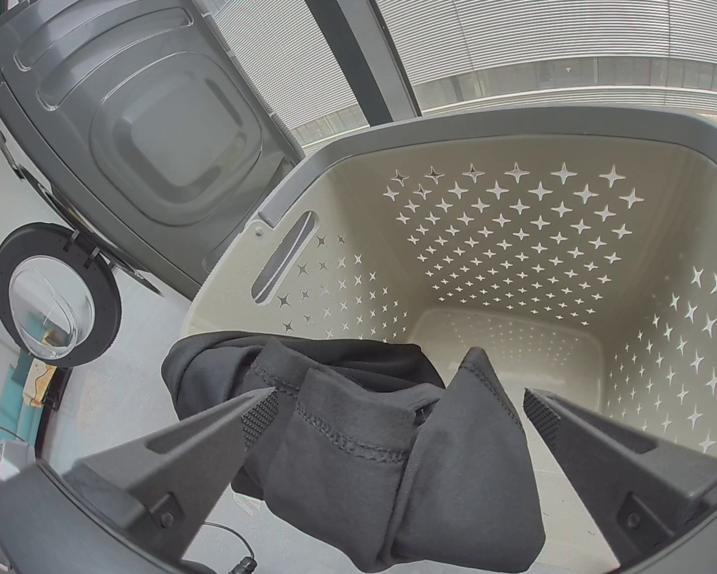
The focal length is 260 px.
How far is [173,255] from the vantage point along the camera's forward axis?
37.3cm

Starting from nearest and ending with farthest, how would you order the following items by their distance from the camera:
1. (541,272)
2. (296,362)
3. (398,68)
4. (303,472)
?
(303,472) < (296,362) < (541,272) < (398,68)

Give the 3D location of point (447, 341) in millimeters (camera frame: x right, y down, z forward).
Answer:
(154, 97, 442)

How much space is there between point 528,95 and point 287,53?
26.51 inches

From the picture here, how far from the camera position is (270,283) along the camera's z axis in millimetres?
265

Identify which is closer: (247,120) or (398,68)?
(247,120)

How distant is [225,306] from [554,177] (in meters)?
0.305

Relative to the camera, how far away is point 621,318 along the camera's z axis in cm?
22.4

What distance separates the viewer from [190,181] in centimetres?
37.8

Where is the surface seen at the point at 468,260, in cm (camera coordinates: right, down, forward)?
(14.5, -3.4, 32.8)

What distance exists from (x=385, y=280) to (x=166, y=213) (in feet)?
1.163

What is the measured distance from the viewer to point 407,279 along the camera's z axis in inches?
16.09

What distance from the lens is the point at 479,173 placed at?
8.33 inches

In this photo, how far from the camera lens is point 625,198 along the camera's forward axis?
14.0 cm

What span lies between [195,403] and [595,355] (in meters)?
0.466

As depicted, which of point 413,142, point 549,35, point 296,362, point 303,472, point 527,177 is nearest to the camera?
point 303,472

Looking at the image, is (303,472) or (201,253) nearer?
(303,472)

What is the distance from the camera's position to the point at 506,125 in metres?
0.161

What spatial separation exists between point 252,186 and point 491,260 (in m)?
0.443

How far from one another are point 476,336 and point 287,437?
382 millimetres

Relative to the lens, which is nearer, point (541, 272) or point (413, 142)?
point (413, 142)

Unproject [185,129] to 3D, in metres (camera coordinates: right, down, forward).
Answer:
(-0.294, -0.248, 0.351)

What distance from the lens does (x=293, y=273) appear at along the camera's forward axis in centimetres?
28.0
